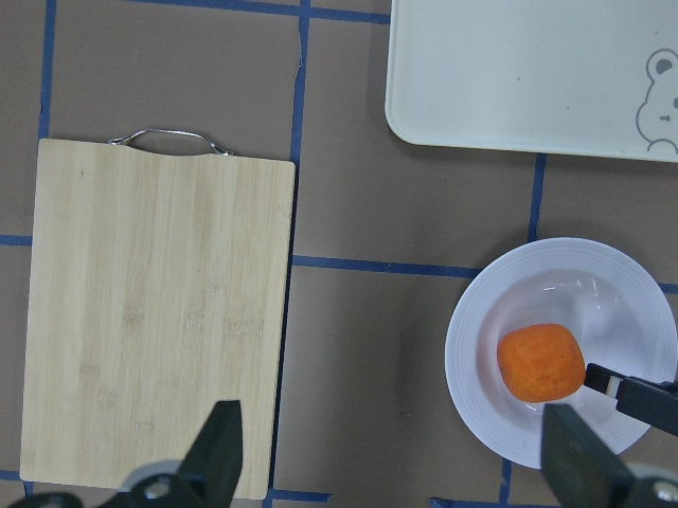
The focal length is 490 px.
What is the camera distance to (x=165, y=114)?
474 millimetres

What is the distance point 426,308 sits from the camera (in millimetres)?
491

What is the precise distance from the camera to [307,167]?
48.0cm

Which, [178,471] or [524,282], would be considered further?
[524,282]

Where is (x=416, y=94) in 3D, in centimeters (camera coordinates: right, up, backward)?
(7.3, 15.7, -47.7)

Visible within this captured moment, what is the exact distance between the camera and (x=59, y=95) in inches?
18.51

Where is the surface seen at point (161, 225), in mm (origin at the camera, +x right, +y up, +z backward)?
(-171, 29, -467)

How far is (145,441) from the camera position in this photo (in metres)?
0.48

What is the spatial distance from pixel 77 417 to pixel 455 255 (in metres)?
0.40

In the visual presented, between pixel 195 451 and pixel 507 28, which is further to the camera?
pixel 507 28

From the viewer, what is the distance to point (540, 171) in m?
0.49

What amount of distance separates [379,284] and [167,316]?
0.681ft

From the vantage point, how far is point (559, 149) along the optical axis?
18.99 inches

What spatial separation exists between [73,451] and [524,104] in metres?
0.56

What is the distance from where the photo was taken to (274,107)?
47.6 cm

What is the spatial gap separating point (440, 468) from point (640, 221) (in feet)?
1.05

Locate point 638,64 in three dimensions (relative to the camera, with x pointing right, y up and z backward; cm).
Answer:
(29.2, 18.9, -48.1)

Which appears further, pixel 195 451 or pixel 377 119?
pixel 377 119

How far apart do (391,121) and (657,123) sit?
0.27m

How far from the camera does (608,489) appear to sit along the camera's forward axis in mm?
111

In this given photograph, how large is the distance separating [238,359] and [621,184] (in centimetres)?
41.6
